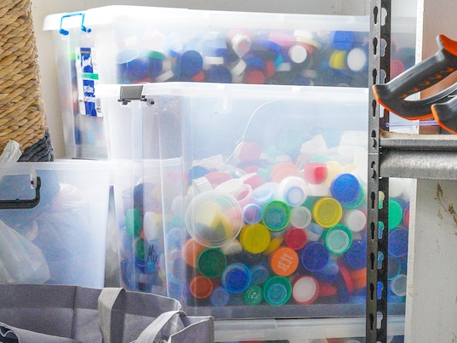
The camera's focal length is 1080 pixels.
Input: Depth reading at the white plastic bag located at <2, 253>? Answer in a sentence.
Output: Along the camera's viewing axis, the white plastic bag located at <2, 253> is 1.37 meters out.
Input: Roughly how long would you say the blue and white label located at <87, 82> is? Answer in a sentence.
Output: At full length, the blue and white label located at <87, 82> measures close to 0.09 meters.
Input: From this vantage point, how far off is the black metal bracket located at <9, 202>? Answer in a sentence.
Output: The camera sees the black metal bracket located at <9, 202> at a depth of 1.34 meters.
